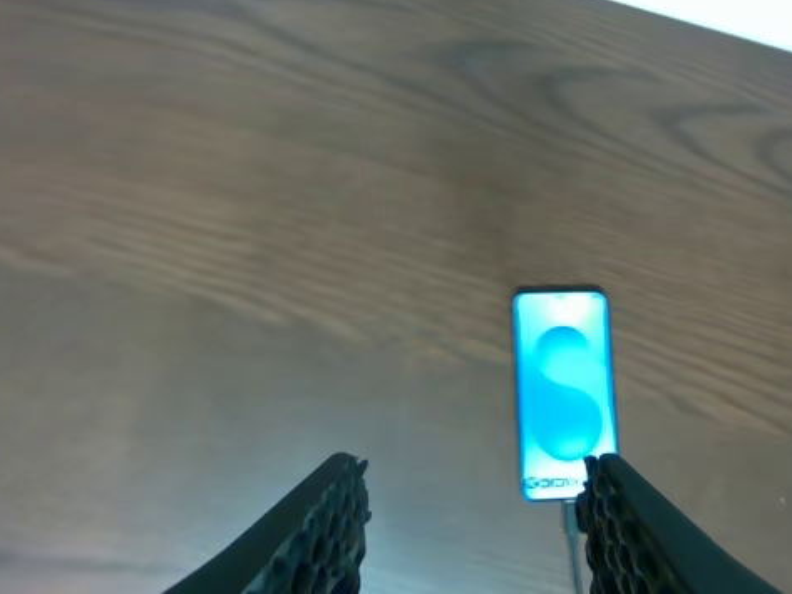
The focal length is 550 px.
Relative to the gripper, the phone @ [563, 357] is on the right.
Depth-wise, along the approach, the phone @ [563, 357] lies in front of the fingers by 286 millimeters.
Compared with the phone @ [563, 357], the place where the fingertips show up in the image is lower.
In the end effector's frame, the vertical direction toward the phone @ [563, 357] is down.
